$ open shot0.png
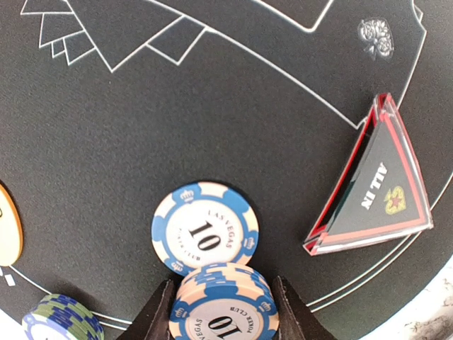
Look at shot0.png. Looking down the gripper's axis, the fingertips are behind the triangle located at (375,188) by 0.3 inches.
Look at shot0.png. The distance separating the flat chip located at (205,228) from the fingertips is 1.2 inches.
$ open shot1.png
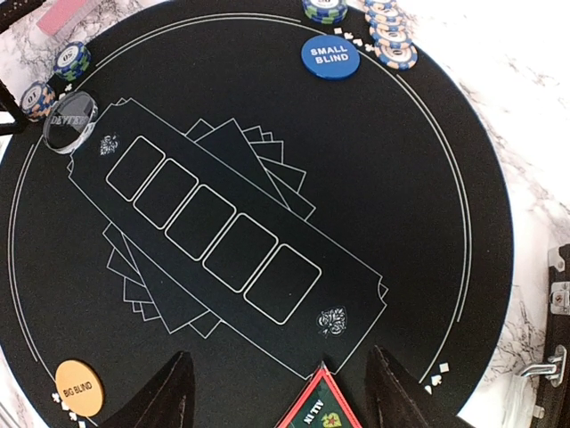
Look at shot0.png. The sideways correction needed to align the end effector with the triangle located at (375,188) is 2.3 inches right.
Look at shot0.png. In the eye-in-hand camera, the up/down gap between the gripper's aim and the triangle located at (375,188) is 1.8 inches up.
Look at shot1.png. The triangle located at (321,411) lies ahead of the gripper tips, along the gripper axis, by 1.5 inches.
